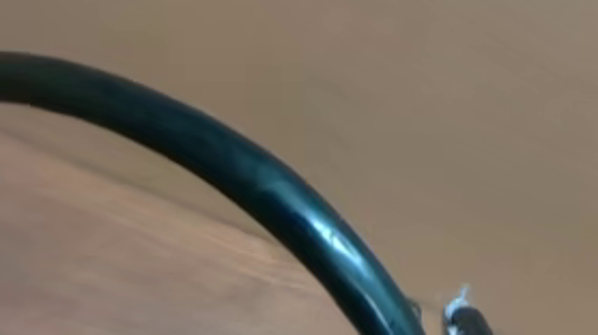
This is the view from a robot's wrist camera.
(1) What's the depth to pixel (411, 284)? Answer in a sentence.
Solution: The z-distance from the camera to pixel (411, 284) is 76.4 cm.
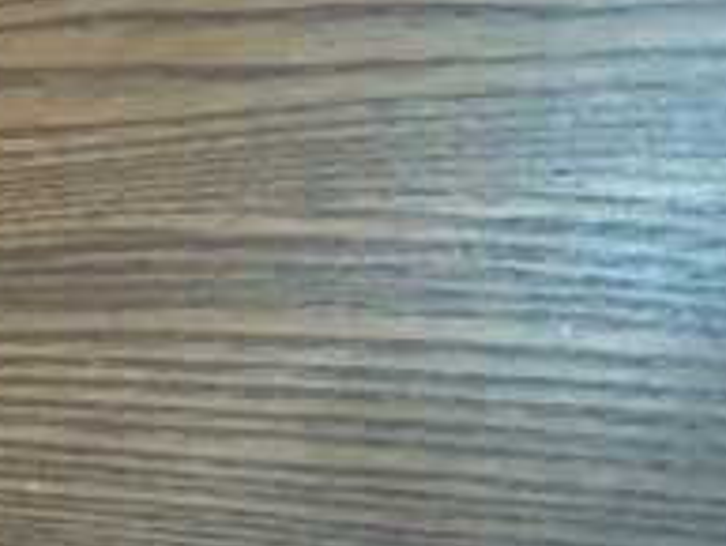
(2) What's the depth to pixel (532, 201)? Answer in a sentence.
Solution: The z-distance from the camera to pixel (532, 201) is 19.1 cm.
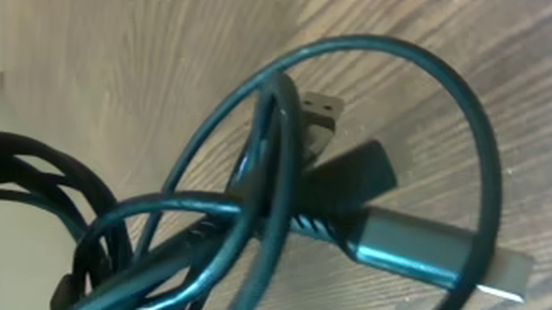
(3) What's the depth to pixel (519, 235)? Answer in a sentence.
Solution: The z-distance from the camera to pixel (519, 235) is 26.1 cm.
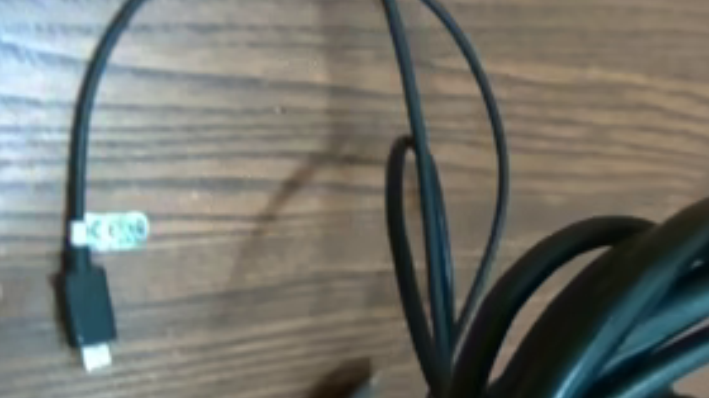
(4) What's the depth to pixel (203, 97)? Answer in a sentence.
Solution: The z-distance from the camera to pixel (203, 97) is 25.2 cm.
